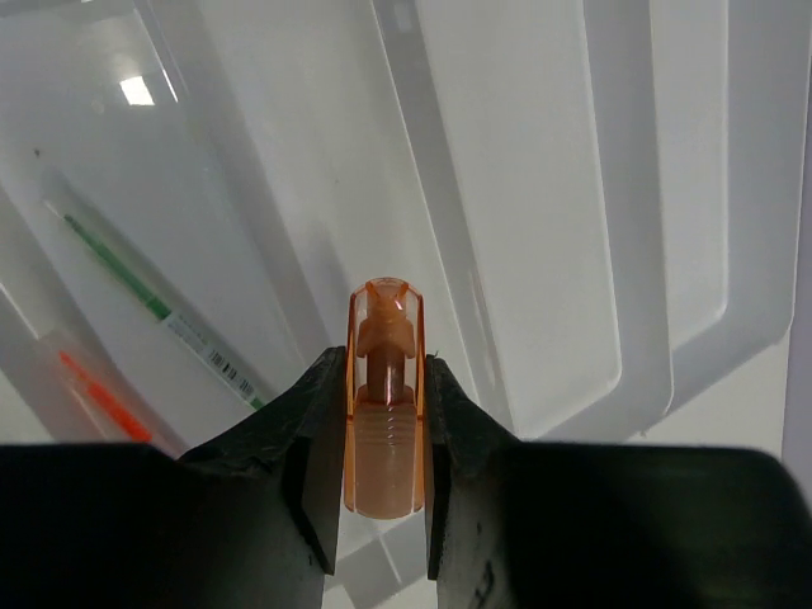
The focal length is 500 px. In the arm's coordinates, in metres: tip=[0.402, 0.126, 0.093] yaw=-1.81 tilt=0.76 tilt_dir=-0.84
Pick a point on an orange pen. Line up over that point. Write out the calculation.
Orange pen: at (385, 336)
Where the gripper would land: (385, 364)
Error right in the image ≈ 0.000 m
Error up in the image ≈ 0.009 m
Image right, in the arm's axes = (cos(yaw), sin(yaw)) = (cos(-1.81), sin(-1.81)) = (-0.237, -0.972)
Image up, in the arm's axes = (-sin(yaw), cos(yaw)) = (0.972, -0.237)
Move = error right × image right + error up × image up = 0.000 × (-0.237, -0.972) + 0.009 × (0.972, -0.237) = (0.009, -0.002) m
Goal = tip + move = (0.402, 0.126) + (0.009, -0.002) = (0.411, 0.124) m
Length of the move = √(0.009² + (-0.002)²) = 0.009 m
Lined up before the move (within 0.02 m)? 0.009 < 0.02, so yes
